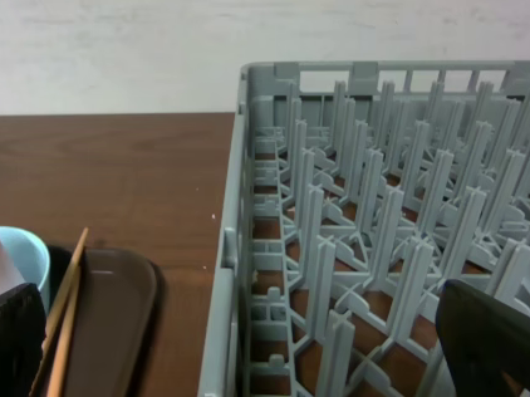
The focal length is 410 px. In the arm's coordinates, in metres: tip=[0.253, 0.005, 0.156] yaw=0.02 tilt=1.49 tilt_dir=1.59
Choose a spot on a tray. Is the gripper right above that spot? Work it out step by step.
Tray: pixel (118, 275)
Spot straight below the gripper: below the picture
Offset right in the picture: about -0.100 m
Offset up in the picture: about 0.181 m
Picture right, in the arm's axes = (cos(yaw), sin(yaw)) = (cos(0.02), sin(0.02)) = (1.000, 0.020)
Picture up, in the arm's axes = (-sin(yaw), cos(yaw)) = (-0.020, 1.000)
Move = offset right * picture right + offset up * picture up = -0.100 * (1.000, 0.020) + 0.181 * (-0.020, 1.000) = (-0.104, 0.179) m
Goal = tip + move = (0.253, 0.005) + (-0.104, 0.179) = (0.149, 0.184) m
Distance to move = sqrt((-0.104)^2 + 0.179^2) = 0.207 m
Lined up (within 0.02 m)? 0.207 >= 0.02, so no
